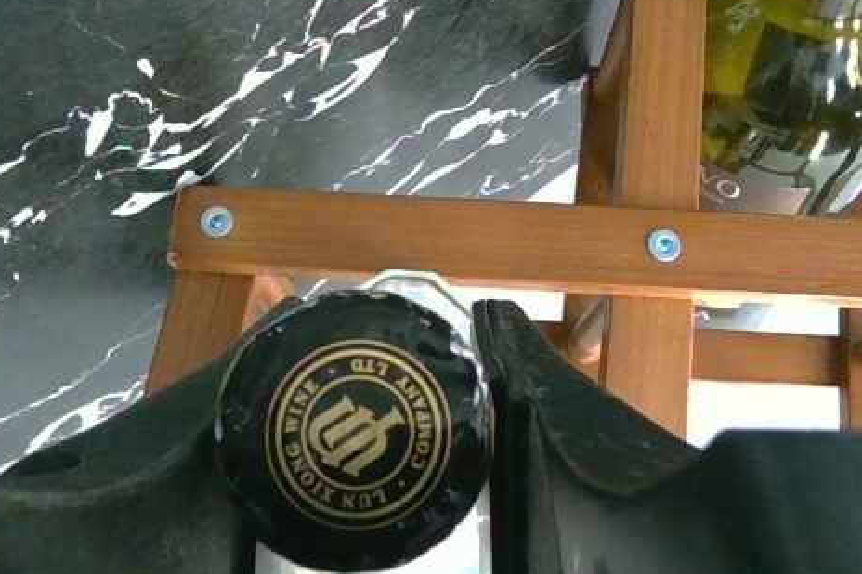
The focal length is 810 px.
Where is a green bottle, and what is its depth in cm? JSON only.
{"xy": [816, 82], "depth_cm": 21.4}
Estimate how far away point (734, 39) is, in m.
0.218
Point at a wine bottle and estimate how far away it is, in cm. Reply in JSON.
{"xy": [353, 456], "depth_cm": 8.5}
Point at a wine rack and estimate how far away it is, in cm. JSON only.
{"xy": [658, 246], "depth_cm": 18.7}
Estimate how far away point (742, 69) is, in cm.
21.9
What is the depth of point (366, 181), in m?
0.267
